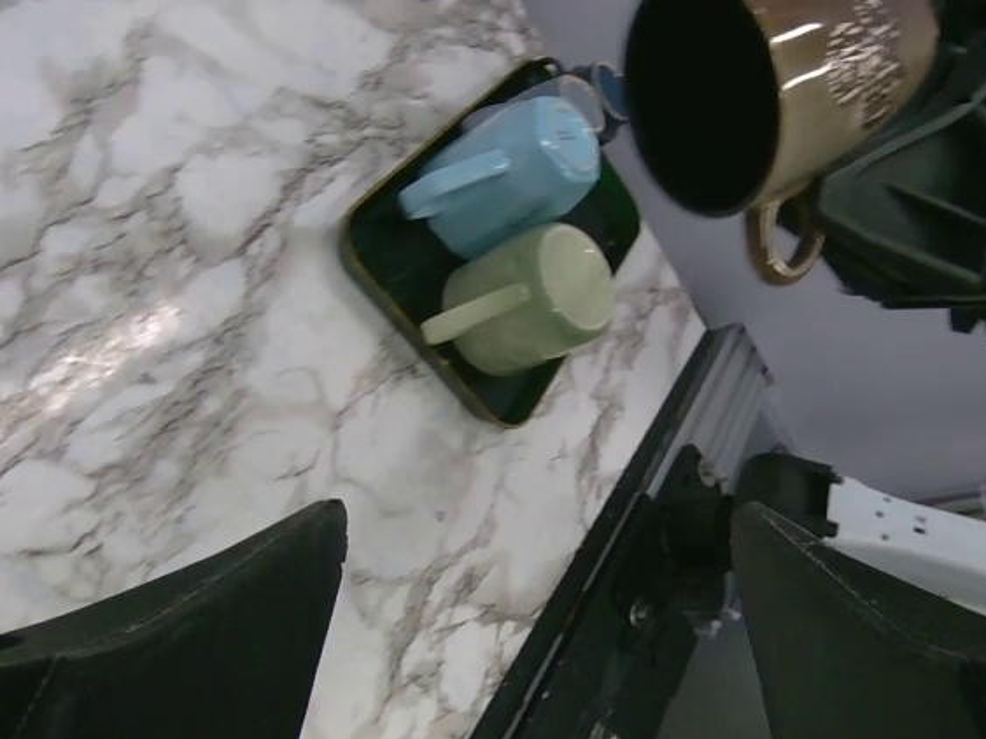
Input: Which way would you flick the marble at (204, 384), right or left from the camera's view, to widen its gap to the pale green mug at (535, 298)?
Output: left
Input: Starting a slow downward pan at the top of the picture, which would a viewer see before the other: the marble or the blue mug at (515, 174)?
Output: the blue mug
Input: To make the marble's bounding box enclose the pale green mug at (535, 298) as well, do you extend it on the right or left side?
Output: right
